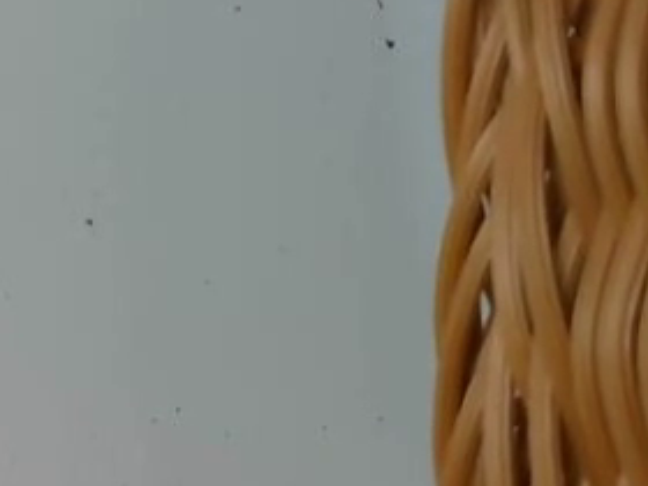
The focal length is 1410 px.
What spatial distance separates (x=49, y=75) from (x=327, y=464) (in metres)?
0.112

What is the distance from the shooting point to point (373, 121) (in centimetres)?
36.0

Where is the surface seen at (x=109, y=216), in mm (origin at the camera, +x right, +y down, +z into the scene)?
(-48, -6, 317)

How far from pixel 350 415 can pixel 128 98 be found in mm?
93

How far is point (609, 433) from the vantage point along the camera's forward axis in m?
0.137

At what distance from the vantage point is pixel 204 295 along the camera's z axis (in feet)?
1.072

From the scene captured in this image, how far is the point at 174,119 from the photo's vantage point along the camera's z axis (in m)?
0.328

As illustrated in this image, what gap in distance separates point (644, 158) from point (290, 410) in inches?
8.28

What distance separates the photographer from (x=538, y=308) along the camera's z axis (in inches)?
5.68

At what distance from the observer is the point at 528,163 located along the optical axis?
0.146 meters

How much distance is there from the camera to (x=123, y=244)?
0.318 m

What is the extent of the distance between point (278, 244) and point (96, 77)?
59 mm

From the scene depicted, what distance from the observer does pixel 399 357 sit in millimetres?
352

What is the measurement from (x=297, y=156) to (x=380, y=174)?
0.97 inches

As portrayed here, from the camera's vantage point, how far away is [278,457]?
1.089ft

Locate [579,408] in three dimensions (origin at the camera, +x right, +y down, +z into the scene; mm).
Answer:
(25, 16, 140)

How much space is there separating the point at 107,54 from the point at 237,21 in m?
0.036

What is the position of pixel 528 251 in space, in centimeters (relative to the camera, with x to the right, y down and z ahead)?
(2.1, 0.1, 14.5)
